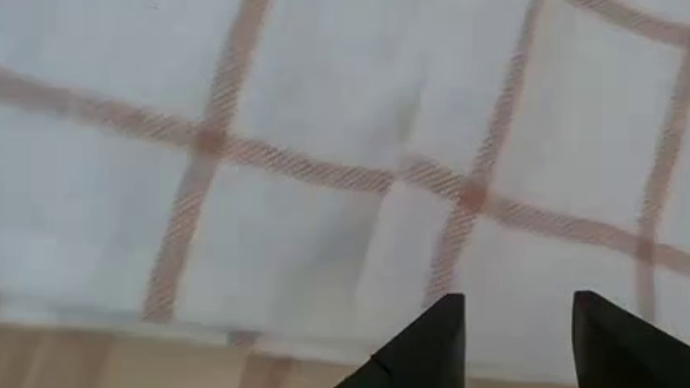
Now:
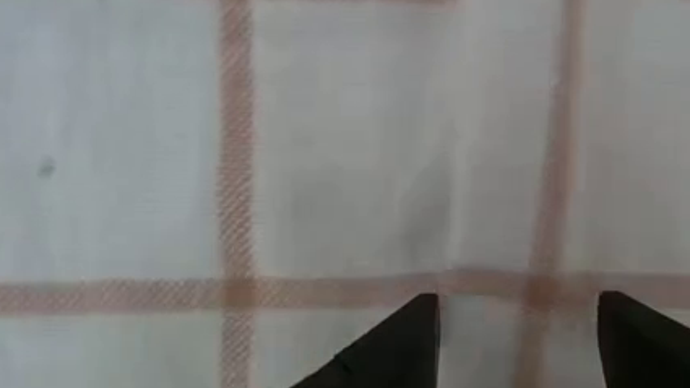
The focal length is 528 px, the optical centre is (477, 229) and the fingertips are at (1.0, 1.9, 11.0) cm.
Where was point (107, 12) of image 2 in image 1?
out of view
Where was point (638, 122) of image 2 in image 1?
[562, 100]
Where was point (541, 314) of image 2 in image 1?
[469, 216]
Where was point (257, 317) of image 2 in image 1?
[221, 165]
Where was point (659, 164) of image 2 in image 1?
[570, 135]
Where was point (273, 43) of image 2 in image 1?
out of view
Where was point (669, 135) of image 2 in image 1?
[580, 116]
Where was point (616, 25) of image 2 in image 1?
[563, 27]
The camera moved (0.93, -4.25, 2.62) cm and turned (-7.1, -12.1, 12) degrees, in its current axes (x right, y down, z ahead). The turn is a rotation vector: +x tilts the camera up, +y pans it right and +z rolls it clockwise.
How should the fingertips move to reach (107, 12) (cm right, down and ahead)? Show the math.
Match in image 1: out of view, so can't triangulate
Depth ≈ 10.5 cm
Right of the camera ≈ -7.5 cm
Down from the camera ≈ -4.4 cm
Offset = (right, down, depth) - fingertips = (-7.5, -4.4, 10.5) - (1.0, 1.9, 11.0) = (-8.5, -6.3, -0.5) cm
Between the fingers? no
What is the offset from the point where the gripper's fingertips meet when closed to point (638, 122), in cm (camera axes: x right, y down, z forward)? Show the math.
Match in image 1: (562, 100)
Lens distortion: small
Without the rotation = (562, 100) rotated by (7.1, 12.1, -12) degrees = (648, -10)
Disparity in y = -10 - 122 = -132 px
Pixels from centre = -10 - 229 = -239 px
Depth = (focal length * move down - pixels from centre * move ahead) / disparity = (528 * (-4.25) - (-239) * 2.62) / (-132) = (-2244 - (-626.18)) / (-132) = -1617.82 / (-132) = 12.3 cm
Right of the camera = (x - centre x) * depth / focal length = (638 - 477) * 12.3 / 528 = 3.8 cm
Down from the camera = (y - centre y) * depth / focal length = (122 - 229) * 12.3 / 528 = -2.5 cm
Offset = (right, down, depth) - fingertips = (3.8, -2.5, 12.3) - (1.0, 1.9, 11.0) = (2.8, -4.4, 1.3) cm
Between the fingers? no
